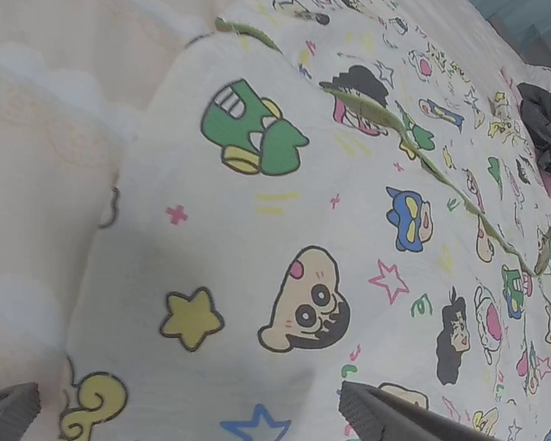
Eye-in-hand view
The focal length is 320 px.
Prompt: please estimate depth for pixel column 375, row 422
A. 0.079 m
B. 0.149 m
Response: A

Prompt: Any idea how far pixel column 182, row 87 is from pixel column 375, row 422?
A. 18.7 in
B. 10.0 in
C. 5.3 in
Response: C

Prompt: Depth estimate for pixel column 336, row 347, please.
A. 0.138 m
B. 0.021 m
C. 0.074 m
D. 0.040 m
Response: A

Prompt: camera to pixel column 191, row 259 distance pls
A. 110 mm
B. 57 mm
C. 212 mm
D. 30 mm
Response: A

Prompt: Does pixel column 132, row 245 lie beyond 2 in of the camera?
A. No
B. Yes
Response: B

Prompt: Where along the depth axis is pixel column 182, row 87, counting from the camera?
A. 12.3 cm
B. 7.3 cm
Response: A

